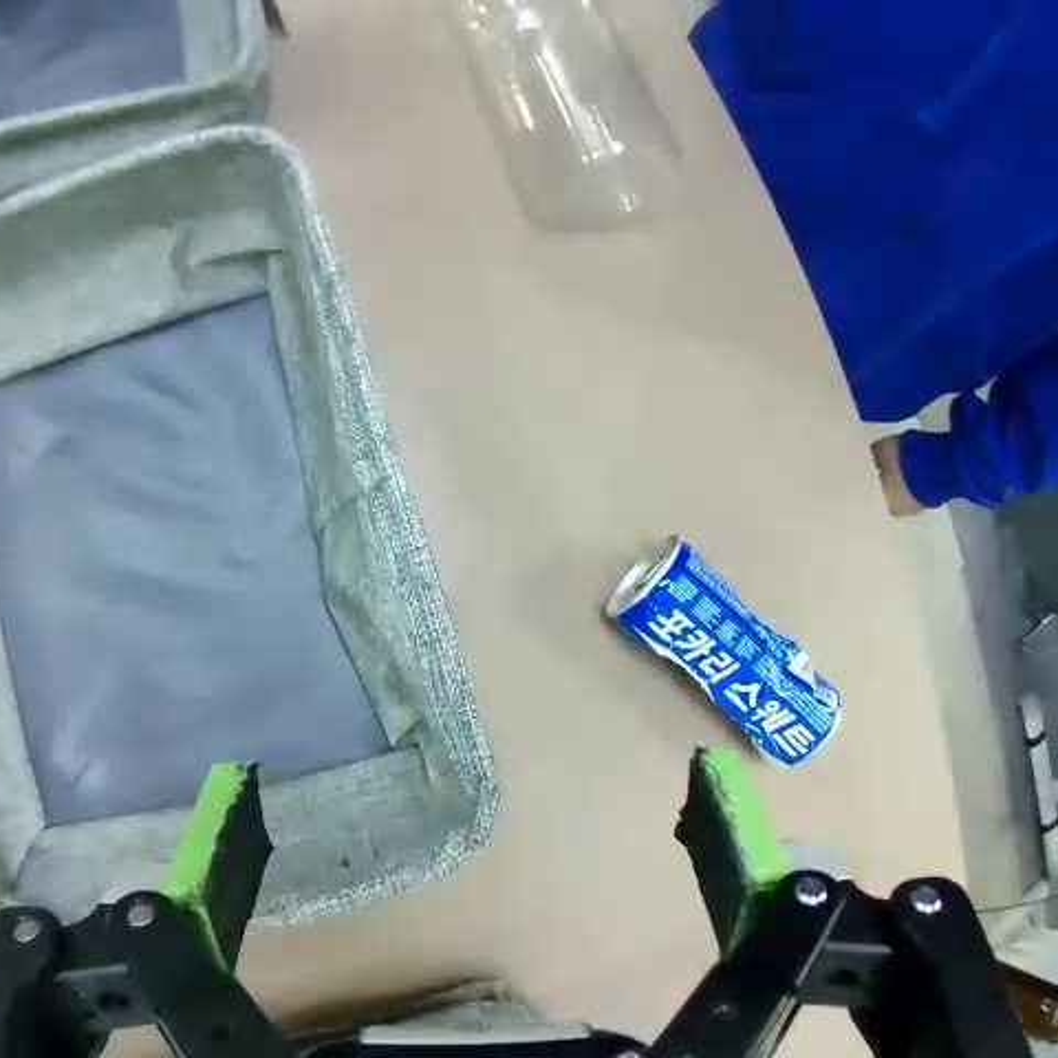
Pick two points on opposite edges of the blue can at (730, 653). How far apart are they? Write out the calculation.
Real size ≈ 4.3 cm
Opposite edges: (700, 686), (762, 620)
Apparent size = √((762 - 700)² + (686 - 620)²) = 91 px
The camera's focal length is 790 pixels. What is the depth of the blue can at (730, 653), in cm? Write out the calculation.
Depth = focal length × real size / apparent size = 790 × 4.3 / 91 = 37.3 cm
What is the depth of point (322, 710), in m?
0.349
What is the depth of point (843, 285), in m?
0.485
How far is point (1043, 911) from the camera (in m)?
1.452
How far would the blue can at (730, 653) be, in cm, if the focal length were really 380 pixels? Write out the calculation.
Depth = focal length × real size / apparent size = 380 × 4.3 / 91 = 18.0 cm
